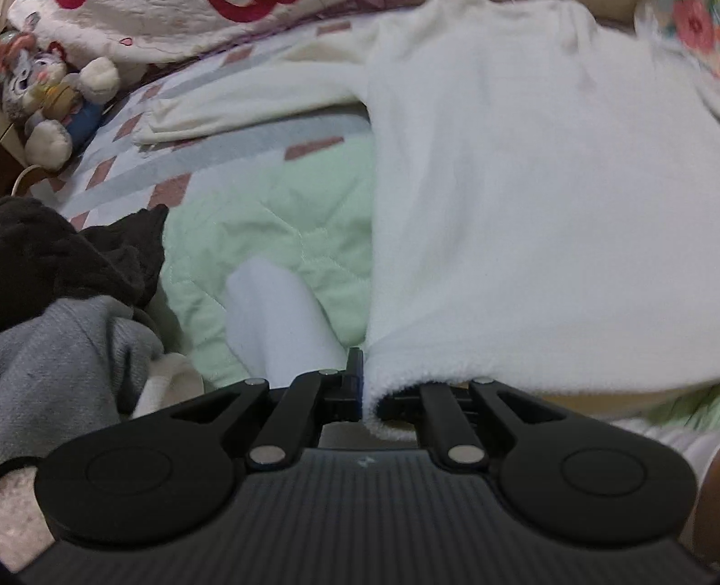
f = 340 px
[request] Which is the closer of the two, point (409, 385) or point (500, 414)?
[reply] Point (500, 414) is the nearer one.
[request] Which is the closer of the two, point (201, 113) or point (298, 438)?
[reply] Point (298, 438) is the nearer one.
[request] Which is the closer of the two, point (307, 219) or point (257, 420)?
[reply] Point (257, 420) is the nearer one.
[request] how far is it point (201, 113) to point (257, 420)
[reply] About 51.5 cm apart.
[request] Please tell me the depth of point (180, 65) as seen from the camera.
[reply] It's about 61.0 cm away.
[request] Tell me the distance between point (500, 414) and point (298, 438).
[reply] That's roughly 4.9 cm.
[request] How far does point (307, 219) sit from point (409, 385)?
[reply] Approximately 21.9 cm.
